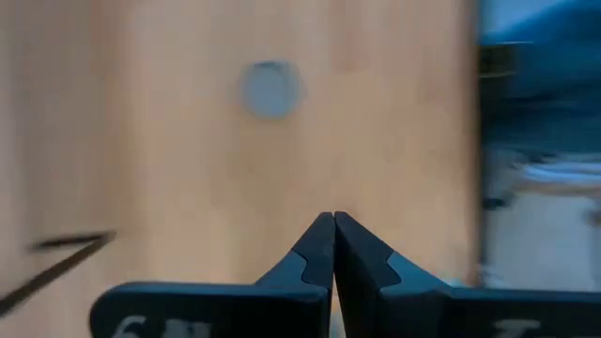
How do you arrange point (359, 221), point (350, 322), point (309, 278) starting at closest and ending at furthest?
point (309, 278)
point (350, 322)
point (359, 221)

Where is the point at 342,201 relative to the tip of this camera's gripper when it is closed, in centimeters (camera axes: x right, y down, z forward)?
(4.4, 2.1, 31.5)

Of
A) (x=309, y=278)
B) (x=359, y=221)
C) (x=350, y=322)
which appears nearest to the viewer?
(x=309, y=278)

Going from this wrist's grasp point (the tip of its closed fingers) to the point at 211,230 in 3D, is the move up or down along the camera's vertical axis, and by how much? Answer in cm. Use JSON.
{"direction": "down", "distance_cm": 5.3}

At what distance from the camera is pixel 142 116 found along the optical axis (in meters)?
0.351

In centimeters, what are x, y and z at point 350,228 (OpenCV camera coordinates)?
(1.4, 1.7, 9.0)

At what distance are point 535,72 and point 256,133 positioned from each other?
40.0cm

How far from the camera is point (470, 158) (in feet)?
1.592

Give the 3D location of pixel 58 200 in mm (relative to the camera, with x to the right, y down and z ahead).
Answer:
(-269, 31, 331)

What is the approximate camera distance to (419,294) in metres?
0.044

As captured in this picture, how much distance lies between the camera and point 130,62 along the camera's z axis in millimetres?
345

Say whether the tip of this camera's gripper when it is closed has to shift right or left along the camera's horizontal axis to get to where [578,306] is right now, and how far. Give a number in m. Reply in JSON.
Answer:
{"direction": "right", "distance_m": 0.022}

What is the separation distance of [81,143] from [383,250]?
37.6cm

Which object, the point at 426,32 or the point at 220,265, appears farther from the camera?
the point at 426,32

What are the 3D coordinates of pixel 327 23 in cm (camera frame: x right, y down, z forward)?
(3.2, -20.2, 40.9)

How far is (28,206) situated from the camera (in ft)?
1.061

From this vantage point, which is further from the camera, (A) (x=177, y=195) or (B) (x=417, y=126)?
(B) (x=417, y=126)

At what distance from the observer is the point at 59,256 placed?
332 millimetres

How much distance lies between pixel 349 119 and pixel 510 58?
244 mm

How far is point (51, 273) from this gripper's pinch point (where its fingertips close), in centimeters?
24.0

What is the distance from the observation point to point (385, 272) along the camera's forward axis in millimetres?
64

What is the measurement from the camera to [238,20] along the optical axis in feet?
1.237

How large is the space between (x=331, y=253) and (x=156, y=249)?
13.67 inches

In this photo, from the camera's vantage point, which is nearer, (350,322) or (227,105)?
(350,322)

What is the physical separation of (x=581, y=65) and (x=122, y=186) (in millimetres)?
606

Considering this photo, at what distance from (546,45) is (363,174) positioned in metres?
0.308

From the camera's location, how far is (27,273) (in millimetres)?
325
